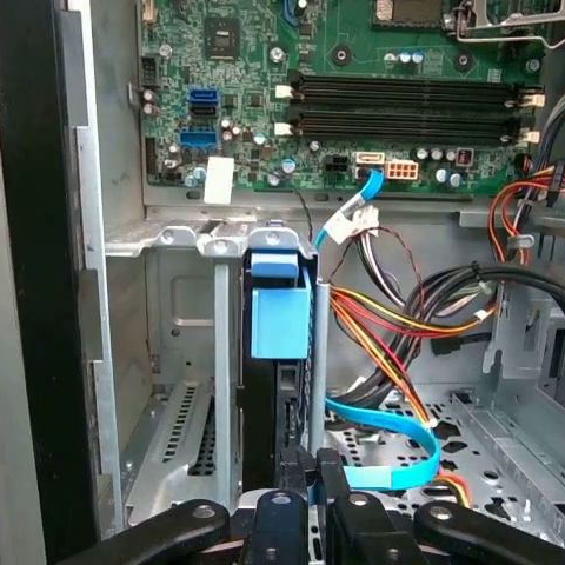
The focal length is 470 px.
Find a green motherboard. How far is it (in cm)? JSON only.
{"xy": [286, 87], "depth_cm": 26.3}
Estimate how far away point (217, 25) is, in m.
0.271
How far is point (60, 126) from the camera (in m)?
0.135
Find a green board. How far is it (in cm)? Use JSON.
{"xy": [247, 77], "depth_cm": 27.9}
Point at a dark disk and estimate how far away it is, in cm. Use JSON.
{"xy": [341, 55], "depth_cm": 27.9}
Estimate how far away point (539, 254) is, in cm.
28.9
